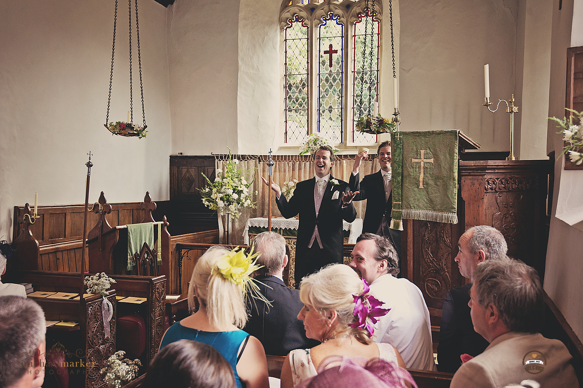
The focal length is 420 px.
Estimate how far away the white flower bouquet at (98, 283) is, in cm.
328.3
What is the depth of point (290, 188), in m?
6.99
